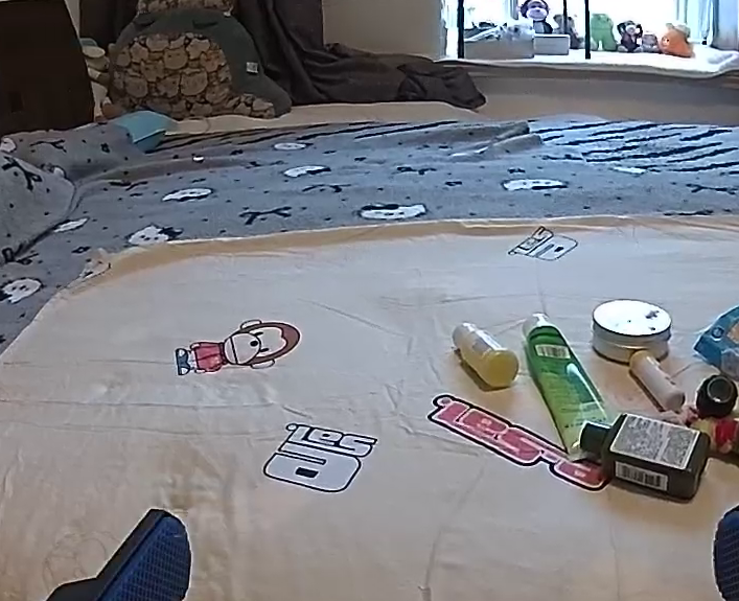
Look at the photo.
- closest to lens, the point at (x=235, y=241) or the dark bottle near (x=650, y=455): the dark bottle near (x=650, y=455)
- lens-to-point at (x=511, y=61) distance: 180.2 centimetres
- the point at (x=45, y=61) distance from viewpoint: 155.1 centimetres
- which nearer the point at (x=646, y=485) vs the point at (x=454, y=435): the point at (x=646, y=485)
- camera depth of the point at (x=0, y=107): 138.3 centimetres
